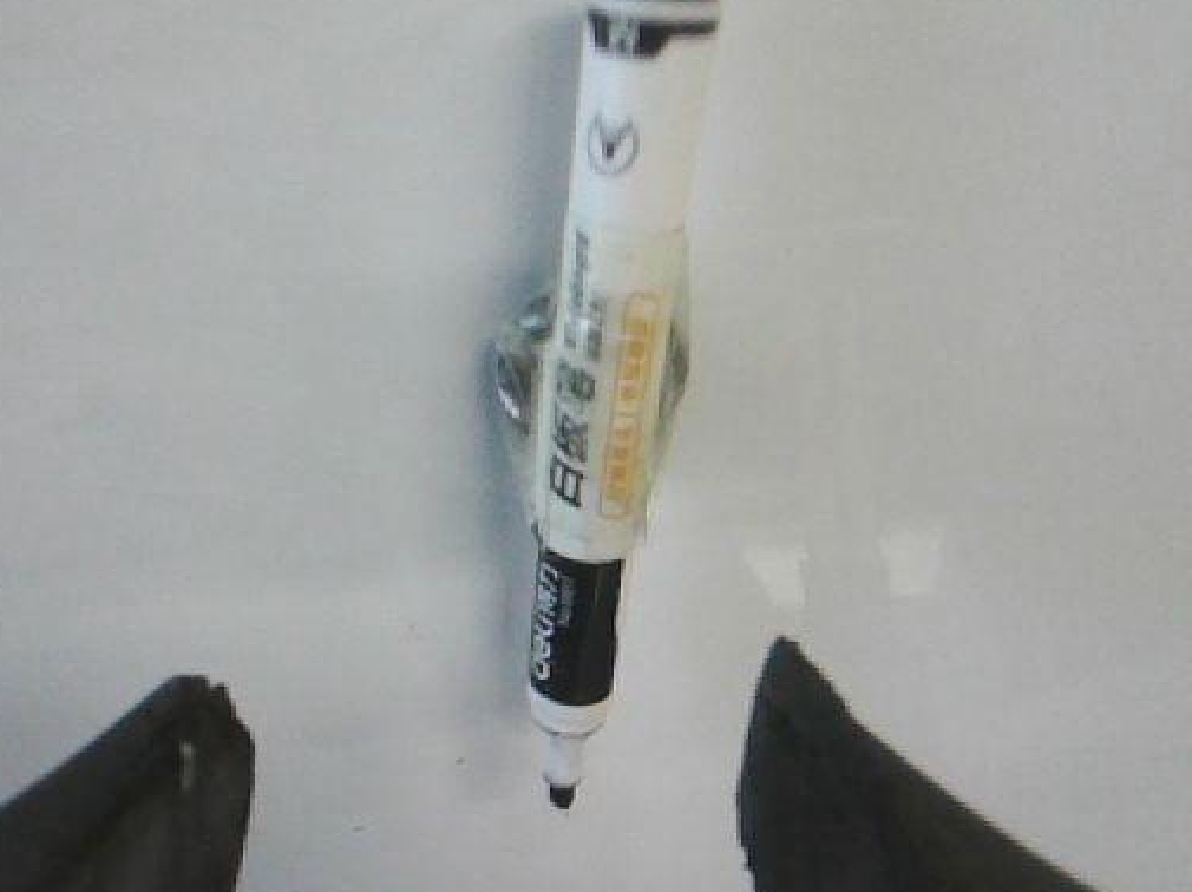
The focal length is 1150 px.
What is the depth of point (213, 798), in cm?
11.3
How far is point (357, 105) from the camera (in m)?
0.158
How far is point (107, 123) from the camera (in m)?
0.156
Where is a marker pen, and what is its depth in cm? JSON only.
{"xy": [647, 31], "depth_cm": 13.9}
